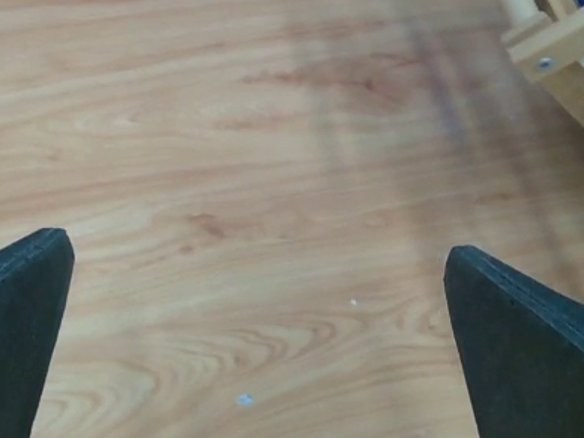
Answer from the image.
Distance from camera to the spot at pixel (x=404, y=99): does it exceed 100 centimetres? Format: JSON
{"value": false}
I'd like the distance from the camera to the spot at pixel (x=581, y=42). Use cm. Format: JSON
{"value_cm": 26}
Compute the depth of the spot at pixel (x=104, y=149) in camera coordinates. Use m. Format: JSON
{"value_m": 0.42}
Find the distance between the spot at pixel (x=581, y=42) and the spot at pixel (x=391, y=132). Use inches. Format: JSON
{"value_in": 8}
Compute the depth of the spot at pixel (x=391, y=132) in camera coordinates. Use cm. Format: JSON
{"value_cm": 44}
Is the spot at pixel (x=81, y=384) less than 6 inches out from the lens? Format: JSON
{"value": false}
